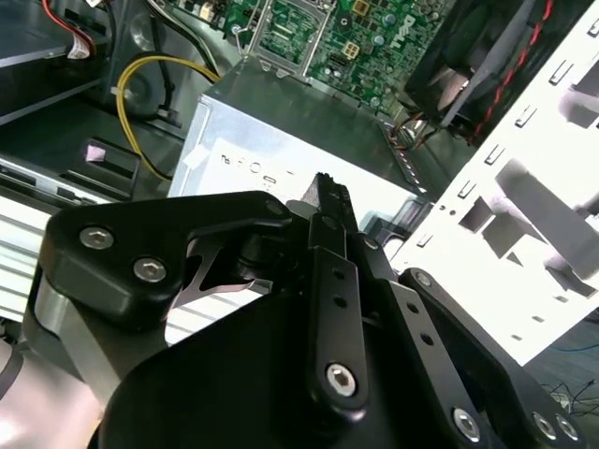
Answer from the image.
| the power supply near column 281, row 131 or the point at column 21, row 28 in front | The power supply near column 281, row 131. |
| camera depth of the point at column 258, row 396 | 2.5 inches. |
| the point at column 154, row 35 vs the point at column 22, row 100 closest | The point at column 22, row 100. |
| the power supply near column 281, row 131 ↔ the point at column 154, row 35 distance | 7.6 inches. |
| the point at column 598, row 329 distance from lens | 65.3 inches. |
